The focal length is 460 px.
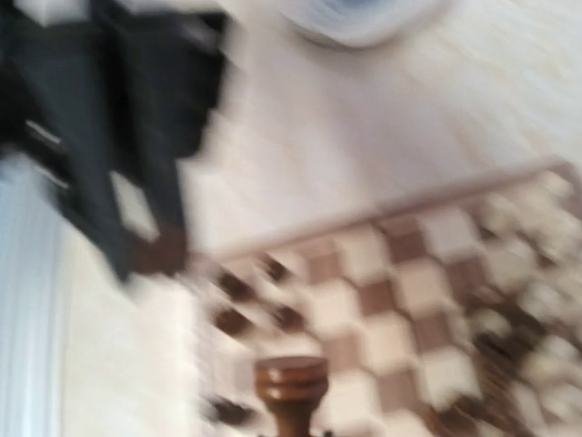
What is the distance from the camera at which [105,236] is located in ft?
0.427

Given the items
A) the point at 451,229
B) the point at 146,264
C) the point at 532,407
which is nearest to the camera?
the point at 146,264

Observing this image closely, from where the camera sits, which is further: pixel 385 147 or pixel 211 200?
pixel 211 200

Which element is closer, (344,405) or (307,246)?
(344,405)

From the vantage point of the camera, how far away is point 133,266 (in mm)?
127

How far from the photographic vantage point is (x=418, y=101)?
1.305ft

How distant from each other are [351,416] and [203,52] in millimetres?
212

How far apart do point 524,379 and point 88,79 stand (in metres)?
0.260

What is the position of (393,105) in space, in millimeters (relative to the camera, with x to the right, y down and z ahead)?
(95, -102, 404)

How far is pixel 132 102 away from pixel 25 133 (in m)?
0.059

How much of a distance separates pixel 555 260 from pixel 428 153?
138 millimetres

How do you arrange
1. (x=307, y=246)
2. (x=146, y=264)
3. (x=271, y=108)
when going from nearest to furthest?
(x=146, y=264) → (x=307, y=246) → (x=271, y=108)

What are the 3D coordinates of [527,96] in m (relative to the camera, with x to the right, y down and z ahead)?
(0.208, -0.105, 0.366)

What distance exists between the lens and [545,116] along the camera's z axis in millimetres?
351

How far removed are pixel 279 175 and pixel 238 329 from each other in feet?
0.489

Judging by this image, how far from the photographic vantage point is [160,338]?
35.0cm

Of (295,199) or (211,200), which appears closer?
(295,199)

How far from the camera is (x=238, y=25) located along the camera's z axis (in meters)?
0.544

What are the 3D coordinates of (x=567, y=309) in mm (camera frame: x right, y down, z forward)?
(169, 54, 251)

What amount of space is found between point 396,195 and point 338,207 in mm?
46

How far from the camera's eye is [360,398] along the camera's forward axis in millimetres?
263

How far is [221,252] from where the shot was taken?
1.233ft

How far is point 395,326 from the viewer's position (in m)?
0.278
